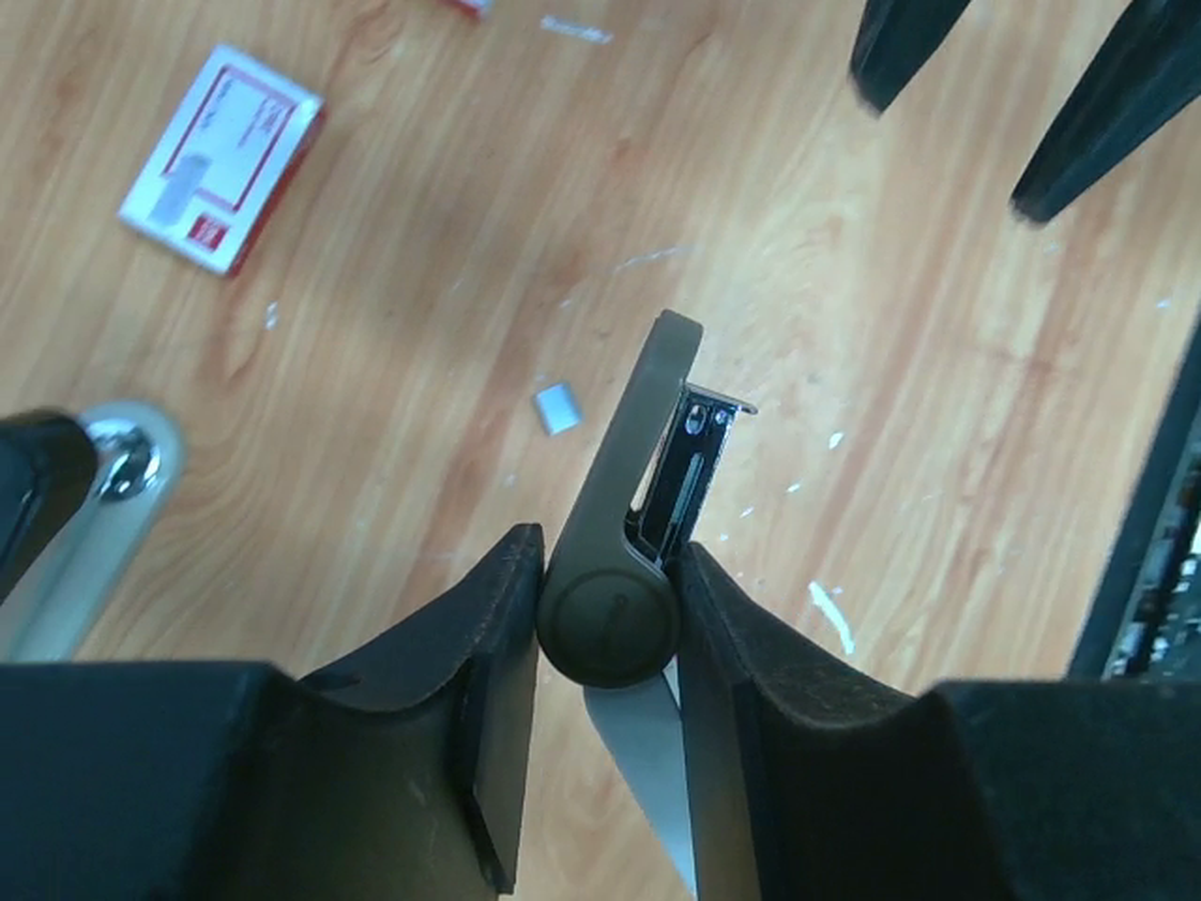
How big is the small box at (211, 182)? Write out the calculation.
Actual size ≈ 6.9 cm
Edges: (173, 248), (275, 73)
Size in the image = √((275 - 173)² + (248 - 73)²) = 203 px
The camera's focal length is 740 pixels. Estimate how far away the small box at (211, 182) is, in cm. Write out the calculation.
Distance from the camera = focal length · actual size / size in the image = 740 · 6.9 / 203 = 25.2 cm
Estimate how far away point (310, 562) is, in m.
0.263
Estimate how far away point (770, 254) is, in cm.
29.0
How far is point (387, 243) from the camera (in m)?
0.266
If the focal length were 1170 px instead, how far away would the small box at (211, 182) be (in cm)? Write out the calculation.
Distance from the camera = focal length · actual size / size in the image = 1170 · 6.9 / 203 = 39.8 cm
